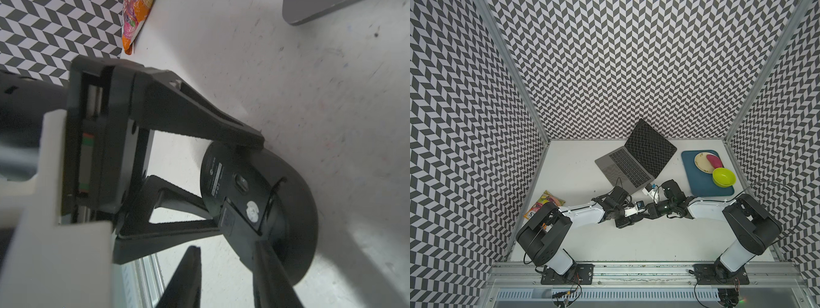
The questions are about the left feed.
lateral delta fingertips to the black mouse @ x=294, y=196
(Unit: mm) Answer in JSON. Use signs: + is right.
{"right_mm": 41}
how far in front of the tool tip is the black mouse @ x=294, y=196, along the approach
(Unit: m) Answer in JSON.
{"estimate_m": 0.017}
